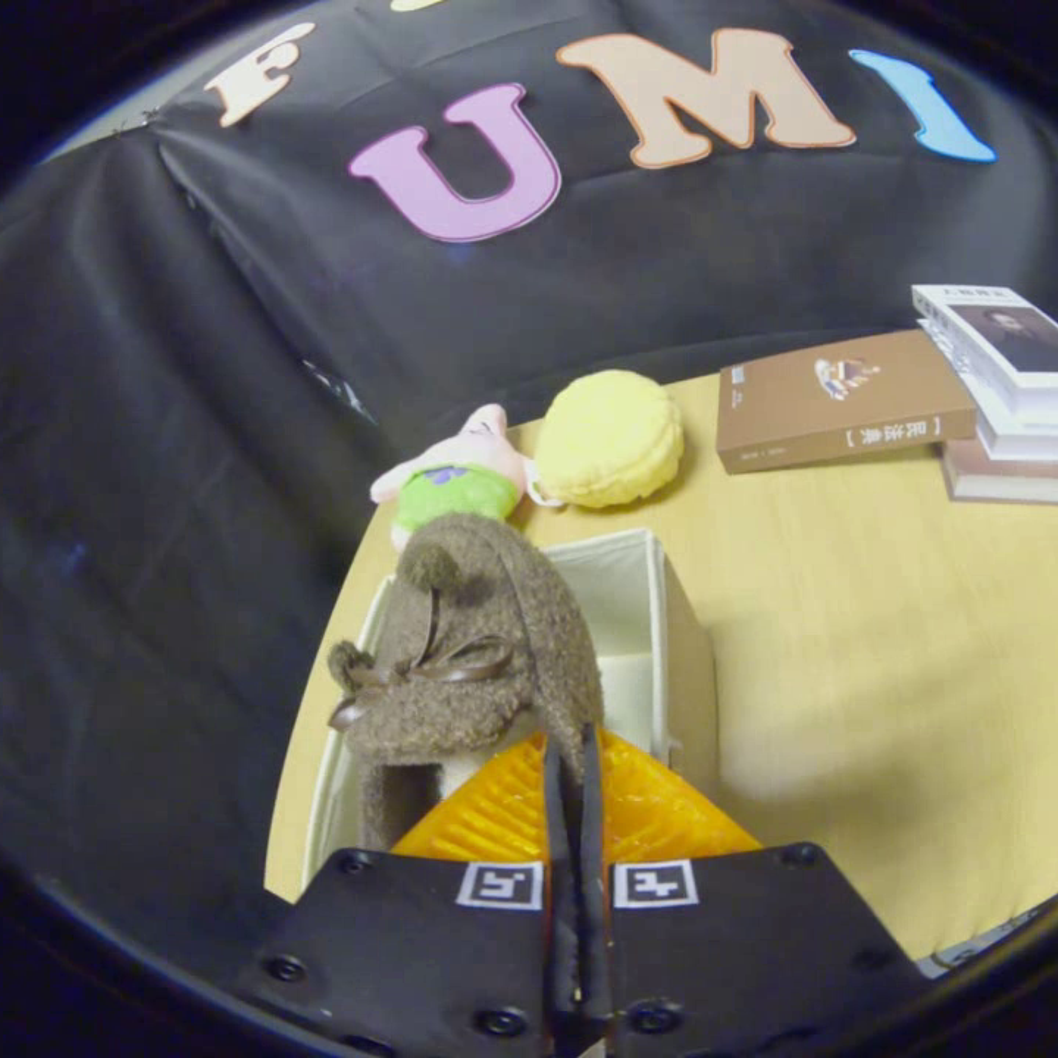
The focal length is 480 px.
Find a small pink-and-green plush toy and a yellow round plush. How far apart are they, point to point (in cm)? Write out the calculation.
Small pink-and-green plush toy: pixel (472, 475), depth ~ 51.2 cm
Yellow round plush: pixel (609, 445), depth ~ 44.7 cm
Gap in the image plane ~ 14.6 cm
Depth gap = 51.2 - 44.7 = 6.5 cm
Total distance = sqrt(gap in the image plane**2 + depth gap**2) = sqrt(14.6**2 + 6.5**2) = 16.0 cm
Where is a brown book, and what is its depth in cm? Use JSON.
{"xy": [864, 394], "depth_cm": 40.0}
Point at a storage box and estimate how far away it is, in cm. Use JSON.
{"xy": [616, 570], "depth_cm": 27.6}
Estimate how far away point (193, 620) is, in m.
0.480
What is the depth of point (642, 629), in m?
0.333
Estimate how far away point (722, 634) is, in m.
0.380
